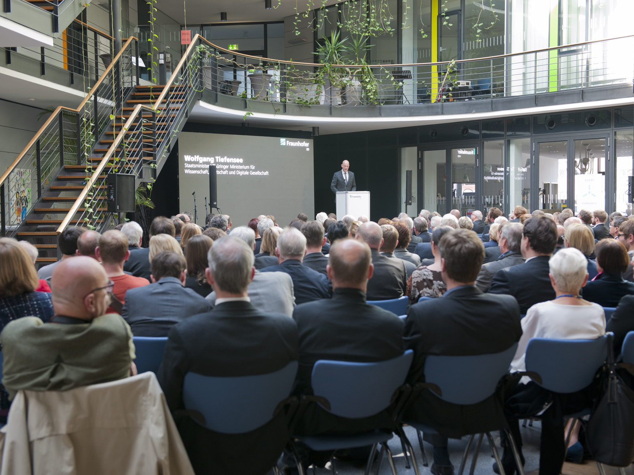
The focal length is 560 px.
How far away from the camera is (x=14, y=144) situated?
9.88 metres

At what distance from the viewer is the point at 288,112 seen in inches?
473

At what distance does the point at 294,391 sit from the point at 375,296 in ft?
4.71

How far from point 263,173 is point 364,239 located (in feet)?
29.5

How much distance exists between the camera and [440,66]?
1417 centimetres

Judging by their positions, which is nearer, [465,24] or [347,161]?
[347,161]

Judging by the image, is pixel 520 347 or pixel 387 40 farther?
pixel 387 40

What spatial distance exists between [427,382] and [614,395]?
0.86 meters

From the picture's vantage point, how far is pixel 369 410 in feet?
7.62

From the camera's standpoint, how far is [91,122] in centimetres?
940

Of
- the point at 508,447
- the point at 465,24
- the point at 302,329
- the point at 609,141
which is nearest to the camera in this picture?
the point at 302,329

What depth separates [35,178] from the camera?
33.5 feet

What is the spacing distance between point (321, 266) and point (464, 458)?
1.92 m

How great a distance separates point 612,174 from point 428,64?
4.59 m

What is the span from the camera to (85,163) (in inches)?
333

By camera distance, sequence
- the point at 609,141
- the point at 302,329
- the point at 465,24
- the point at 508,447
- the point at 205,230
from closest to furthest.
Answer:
the point at 302,329 → the point at 508,447 → the point at 205,230 → the point at 609,141 → the point at 465,24

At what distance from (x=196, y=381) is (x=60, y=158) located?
7094 millimetres

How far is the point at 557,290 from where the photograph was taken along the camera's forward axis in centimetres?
283

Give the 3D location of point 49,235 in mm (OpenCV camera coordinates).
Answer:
(-3322, -30, 6835)

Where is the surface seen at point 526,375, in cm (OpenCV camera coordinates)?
(101, 67, 269)

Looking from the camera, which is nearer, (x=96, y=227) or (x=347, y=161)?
(x=96, y=227)

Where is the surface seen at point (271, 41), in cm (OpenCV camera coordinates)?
(-140, -602, 1701)

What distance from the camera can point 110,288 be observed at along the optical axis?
219cm
